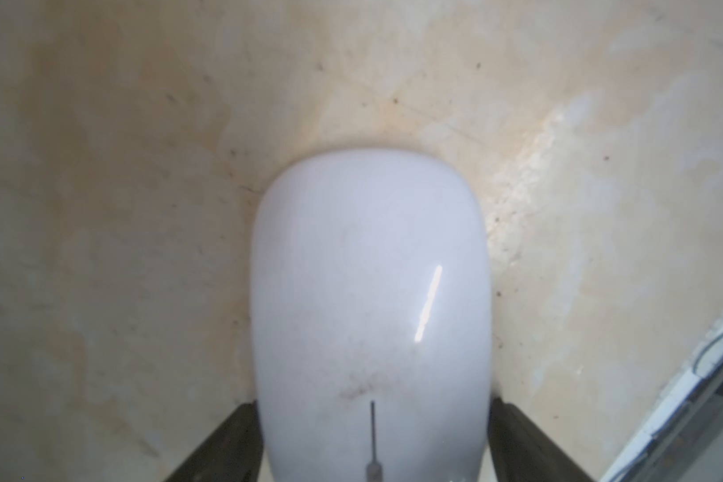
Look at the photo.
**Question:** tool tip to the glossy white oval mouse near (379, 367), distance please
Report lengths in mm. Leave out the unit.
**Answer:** 34

